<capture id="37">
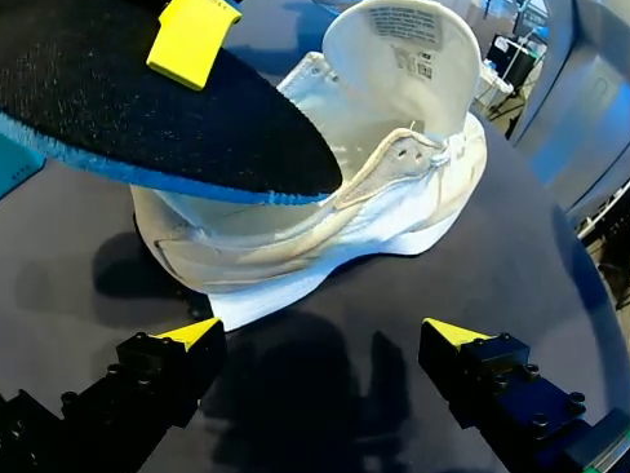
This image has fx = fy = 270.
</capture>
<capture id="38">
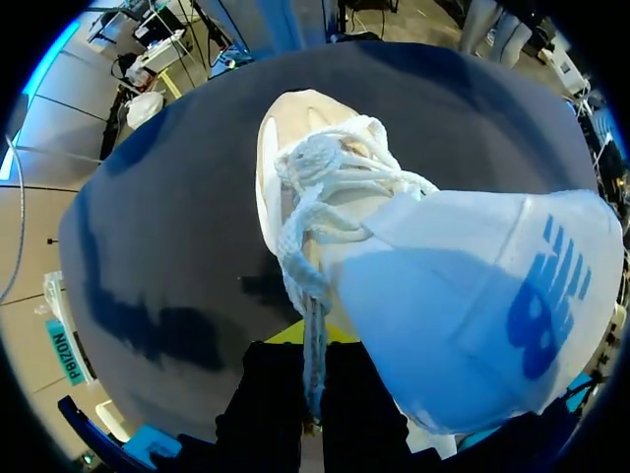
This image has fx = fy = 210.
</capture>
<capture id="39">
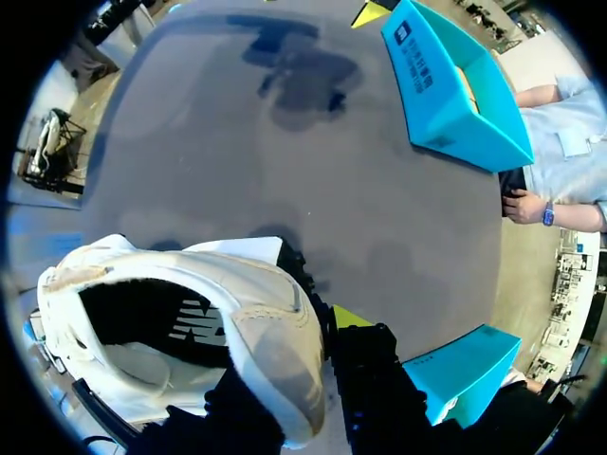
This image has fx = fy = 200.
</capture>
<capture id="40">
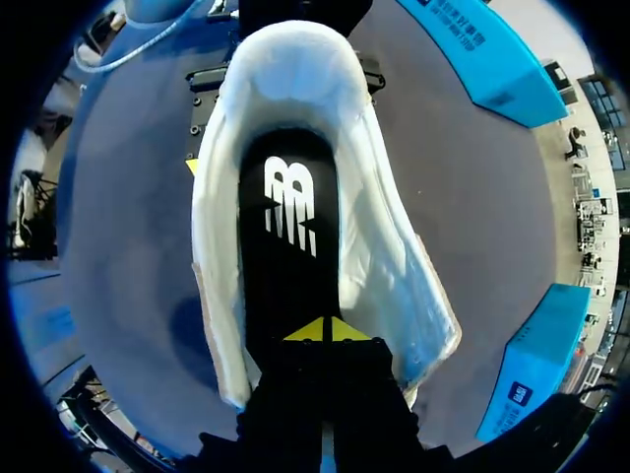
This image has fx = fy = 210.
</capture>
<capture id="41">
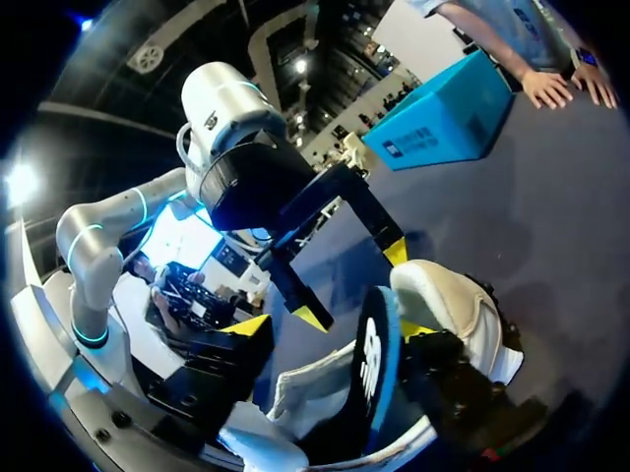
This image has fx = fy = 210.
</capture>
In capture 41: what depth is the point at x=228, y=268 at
4.293 m
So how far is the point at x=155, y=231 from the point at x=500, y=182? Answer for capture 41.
2.178 m
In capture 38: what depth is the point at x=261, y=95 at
0.180 m
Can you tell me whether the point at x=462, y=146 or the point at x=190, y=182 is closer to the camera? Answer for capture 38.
The point at x=462, y=146
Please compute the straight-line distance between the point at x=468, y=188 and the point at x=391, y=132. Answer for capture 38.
0.095 m
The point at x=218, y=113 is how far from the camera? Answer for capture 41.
0.156 m
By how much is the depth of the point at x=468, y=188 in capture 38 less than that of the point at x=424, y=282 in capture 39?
0.143 m
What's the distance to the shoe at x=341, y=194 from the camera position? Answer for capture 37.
0.115 m
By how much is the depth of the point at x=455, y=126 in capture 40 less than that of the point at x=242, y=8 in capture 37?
0.345 m
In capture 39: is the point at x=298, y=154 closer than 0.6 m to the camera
Yes
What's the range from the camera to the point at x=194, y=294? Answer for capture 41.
1.249 m
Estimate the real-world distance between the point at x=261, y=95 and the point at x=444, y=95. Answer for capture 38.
0.206 m
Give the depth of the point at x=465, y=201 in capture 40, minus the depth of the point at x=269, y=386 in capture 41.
-0.122 m
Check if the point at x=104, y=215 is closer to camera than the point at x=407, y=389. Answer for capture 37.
No
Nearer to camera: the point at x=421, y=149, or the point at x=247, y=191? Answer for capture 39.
The point at x=247, y=191
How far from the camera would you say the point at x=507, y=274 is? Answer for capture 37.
0.200 m
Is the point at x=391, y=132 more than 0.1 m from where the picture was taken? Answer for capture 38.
Yes
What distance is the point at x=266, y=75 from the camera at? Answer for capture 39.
0.244 m
